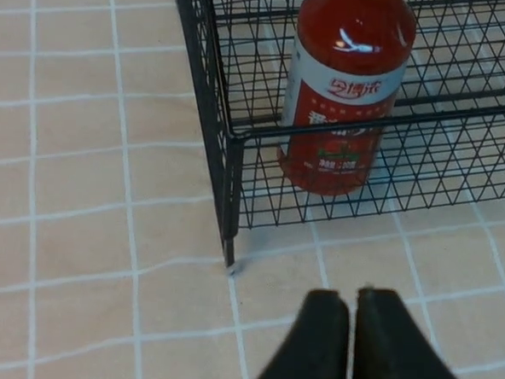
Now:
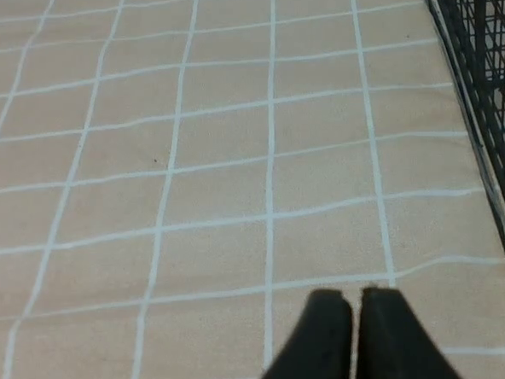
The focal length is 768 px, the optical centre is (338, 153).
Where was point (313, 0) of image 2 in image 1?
out of view
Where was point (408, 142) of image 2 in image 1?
[154, 151]
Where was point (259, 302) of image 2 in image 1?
[24, 298]
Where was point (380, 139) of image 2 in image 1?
[131, 146]
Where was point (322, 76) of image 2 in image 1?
[81, 77]
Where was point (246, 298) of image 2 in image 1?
[13, 293]
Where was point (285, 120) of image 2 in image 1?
[46, 121]
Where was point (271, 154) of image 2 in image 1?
[34, 156]
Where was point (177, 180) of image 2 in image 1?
out of view
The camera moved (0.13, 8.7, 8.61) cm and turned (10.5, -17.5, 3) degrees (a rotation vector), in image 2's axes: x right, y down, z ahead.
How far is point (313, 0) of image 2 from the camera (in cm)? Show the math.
Match in image 1: out of view, so can't triangulate
Estimated depth ~ 46.2 cm
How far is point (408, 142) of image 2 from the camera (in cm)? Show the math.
Match in image 1: (154, 151)
Lens distortion: small
Without the rotation = (154, 151) rotated by (-10.5, 17.5, -3) degrees = (395, 296)
Disparity in y = 296 - 142 = 154 px
Pixels from centre = 296 - 153 = 143 px
Depth = (focal length * move down - pixels from centre * move ahead) / disparity = (768 * 8.7 - 143 * 8.61) / 154 = (6681.6 - 1231.23) / 154 = 5450.37 / 154 = 35.4 cm
